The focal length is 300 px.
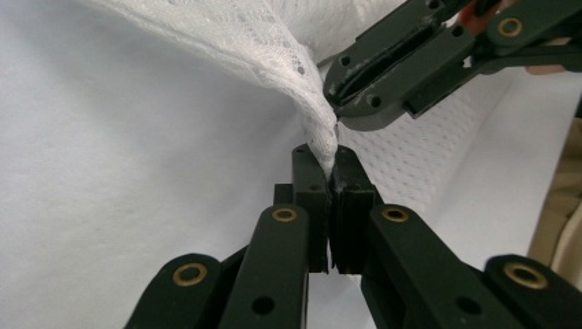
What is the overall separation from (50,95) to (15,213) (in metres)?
0.042

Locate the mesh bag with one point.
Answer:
(261, 41)

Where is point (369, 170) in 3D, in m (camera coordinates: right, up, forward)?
(0.040, -0.003, 0.148)

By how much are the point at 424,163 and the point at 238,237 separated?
4.31 inches

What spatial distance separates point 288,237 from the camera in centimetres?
6.4

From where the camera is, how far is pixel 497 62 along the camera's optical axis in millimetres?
78

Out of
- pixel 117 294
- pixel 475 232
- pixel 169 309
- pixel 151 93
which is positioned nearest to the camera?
pixel 169 309

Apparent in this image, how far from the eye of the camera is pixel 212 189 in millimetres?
118

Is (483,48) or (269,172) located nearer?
(483,48)

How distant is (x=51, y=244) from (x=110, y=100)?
5.4 centimetres

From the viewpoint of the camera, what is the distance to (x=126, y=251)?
10.2cm

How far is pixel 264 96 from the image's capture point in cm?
13.7

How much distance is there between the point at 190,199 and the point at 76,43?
75mm

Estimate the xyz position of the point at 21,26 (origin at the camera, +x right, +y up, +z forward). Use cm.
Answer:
(-9.8, 5.0, 10.8)

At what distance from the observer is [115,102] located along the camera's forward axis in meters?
0.114

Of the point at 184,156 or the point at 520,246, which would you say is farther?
the point at 520,246

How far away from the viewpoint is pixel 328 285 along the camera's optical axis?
0.125 m

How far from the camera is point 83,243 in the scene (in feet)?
0.324
